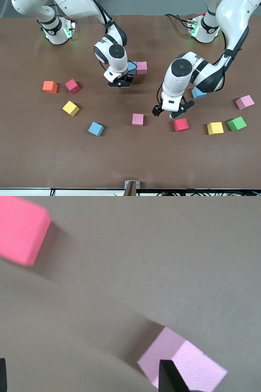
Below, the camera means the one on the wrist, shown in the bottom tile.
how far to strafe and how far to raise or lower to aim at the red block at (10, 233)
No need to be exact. left: 8 cm / up: 10 cm
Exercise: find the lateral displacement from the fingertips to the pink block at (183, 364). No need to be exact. right: 10 cm
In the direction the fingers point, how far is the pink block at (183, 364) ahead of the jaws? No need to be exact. around 11 cm
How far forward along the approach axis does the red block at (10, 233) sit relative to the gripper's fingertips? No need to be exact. around 10 cm
